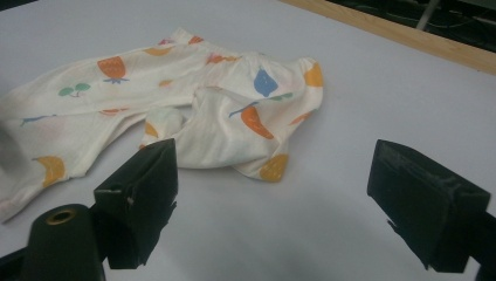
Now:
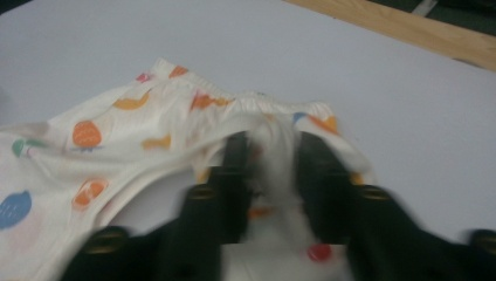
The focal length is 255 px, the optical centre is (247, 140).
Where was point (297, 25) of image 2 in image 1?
[295, 19]
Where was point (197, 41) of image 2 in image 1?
[212, 25]
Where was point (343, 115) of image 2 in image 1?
[328, 81]
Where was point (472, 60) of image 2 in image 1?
[436, 56]
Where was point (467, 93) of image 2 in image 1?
[427, 72]
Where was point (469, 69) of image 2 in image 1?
[431, 57]
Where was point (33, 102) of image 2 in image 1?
[74, 59]
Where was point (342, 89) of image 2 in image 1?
[328, 64]
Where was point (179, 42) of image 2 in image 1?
[197, 25]
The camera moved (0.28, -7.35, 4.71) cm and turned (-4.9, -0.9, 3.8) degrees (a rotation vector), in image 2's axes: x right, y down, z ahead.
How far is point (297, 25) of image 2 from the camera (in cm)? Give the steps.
Match in image 1: (295, 19)
Lens distortion: small
Without the rotation = (295, 19) rotated by (4.9, 0.9, -3.8) degrees = (292, -13)
Disparity in y = -13 - 25 = -38 px
Pixels from centre = -13 - 140 = -153 px
Depth = (focal length · move down - pixels from centre · move ahead) / disparity = (255 · (-7.35) - (-153) · 4.71) / (-38) = (-1874.25 - (-720.63)) / (-38) = -1153.62 / (-38) = 30.4 cm
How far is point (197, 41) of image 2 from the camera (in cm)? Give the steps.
Match in image 1: (212, 25)
Lens distortion: small
Without the rotation = (212, 25) rotated by (4.9, 0.9, -3.8) degrees = (206, 1)
Disparity in y = 1 - 41 = -40 px
Pixels from centre = 1 - 140 = -139 px
Depth = (focal length · move down - pixels from centre · move ahead) / disparity = (255 · (-7.35) - (-139) · 4.71) / (-40) = (-1874.25 - (-654.69)) / (-40) = -1219.56 / (-40) = 30.5 cm
